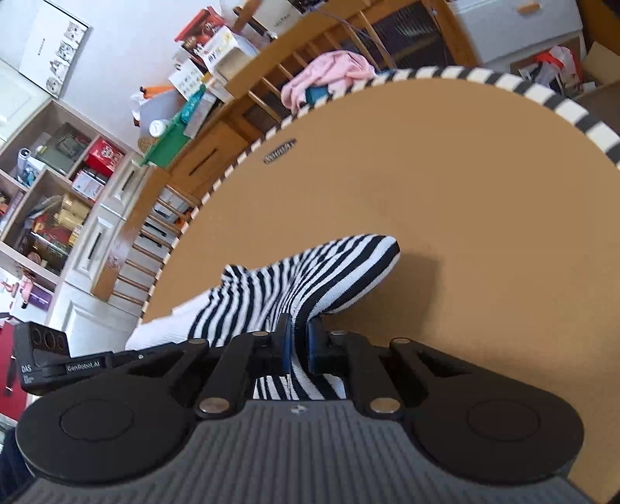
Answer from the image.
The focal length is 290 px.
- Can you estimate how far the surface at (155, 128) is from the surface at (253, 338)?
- 104.2 centimeters
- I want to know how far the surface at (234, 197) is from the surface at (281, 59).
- 43.8 centimeters
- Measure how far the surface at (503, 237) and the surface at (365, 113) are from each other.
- 26.2 centimeters
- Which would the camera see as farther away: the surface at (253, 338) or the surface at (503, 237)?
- the surface at (503, 237)
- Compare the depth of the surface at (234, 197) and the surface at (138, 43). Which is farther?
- the surface at (138, 43)
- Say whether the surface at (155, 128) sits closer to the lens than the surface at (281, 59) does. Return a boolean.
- false
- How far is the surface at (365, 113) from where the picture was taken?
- 35.0 centimeters
